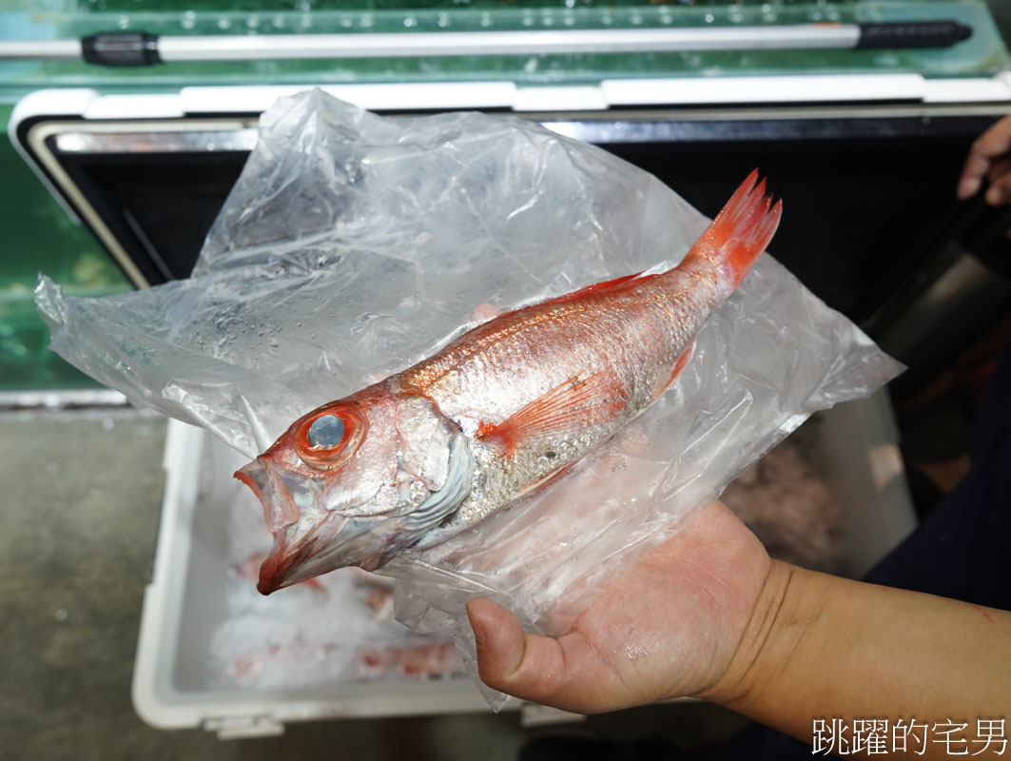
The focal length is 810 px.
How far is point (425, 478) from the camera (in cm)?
31.6
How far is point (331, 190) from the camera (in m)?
0.43
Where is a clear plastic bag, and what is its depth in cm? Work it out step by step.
Pixel: (413, 279)
Endpoints: (43, 279), (873, 388)
Apparent size = √((873 − 43)² + (388 − 279)²) = 837 px
True size ≈ 43.2 cm
Distance from the camera = focal length × true size ÷ apparent size = 810 × 43.2 ÷ 837 = 41.8 cm
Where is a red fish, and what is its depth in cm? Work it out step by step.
Pixel: (491, 408)
Endpoints: (260, 570), (777, 223)
Apparent size = √((777 − 260)² + (570 − 223)²) = 623 px
True size ≈ 26.1 cm
Distance from the camera = focal length × true size ÷ apparent size = 810 × 26.1 ÷ 623 = 33.9 cm
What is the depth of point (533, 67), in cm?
49.2
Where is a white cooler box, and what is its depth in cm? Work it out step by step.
Pixel: (333, 666)
Endpoints: (139, 648), (903, 484)
Apparent size = √((903 − 139)² + (648 − 484)²) = 781 px
True size ≈ 52.7 cm
Distance from the camera = focal length × true size ÷ apparent size = 810 × 52.7 ÷ 781 = 54.7 cm
